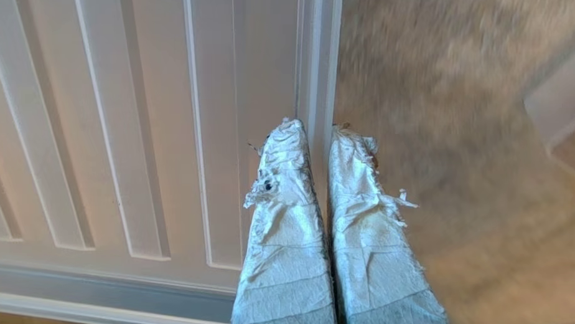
The camera sees the spot at (466, 55) at a depth of 36.0 cm.
The photo places the spot at (519, 0) at a depth of 33.1 cm.
The z-distance from the camera to the spot at (421, 53) is 36.2 cm.
distance from the spot at (533, 108) to the spot at (353, 113) is roughly 16.5 cm
In the real scene, the spot at (455, 48) and the spot at (466, 55) are separated by 1.3 cm, point to point.
Relative to the camera, the spot at (353, 113) sits at a depth of 40.1 cm.
In this image, the depth of the spot at (455, 48) is roughly 35.7 cm.
